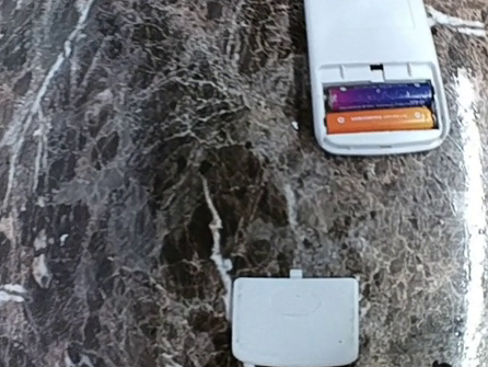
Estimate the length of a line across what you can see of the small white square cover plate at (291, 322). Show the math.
True span ≈ 4.8 cm
Opposite edges: (232, 323), (358, 323)
Apparent span = 358 - 232 = 126 px
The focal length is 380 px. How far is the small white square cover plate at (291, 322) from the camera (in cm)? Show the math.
Distance from the camera = focal length × true span / apparent span = 380 × 4.8 / 126 = 14.5 cm
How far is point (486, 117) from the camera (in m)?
0.149
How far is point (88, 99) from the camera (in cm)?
17.4
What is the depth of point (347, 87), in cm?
14.7
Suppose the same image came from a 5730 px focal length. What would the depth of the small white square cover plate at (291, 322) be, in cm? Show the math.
Distance from the camera = focal length × true span / apparent span = 5730 × 4.8 / 126 = 218.3 cm
